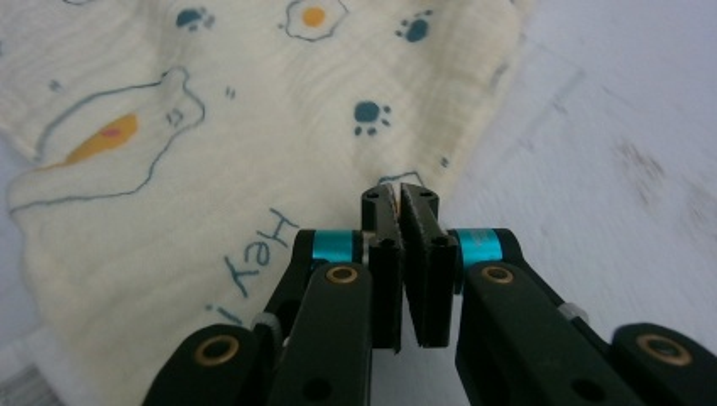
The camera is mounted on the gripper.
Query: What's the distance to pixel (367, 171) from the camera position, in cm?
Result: 12.0 cm
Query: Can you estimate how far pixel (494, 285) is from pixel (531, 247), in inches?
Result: 2.2 in
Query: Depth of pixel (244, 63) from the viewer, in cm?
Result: 14.5 cm
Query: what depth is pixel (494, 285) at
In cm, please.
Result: 6.6 cm
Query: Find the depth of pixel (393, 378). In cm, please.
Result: 9.6 cm
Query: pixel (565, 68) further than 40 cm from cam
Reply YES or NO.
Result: NO
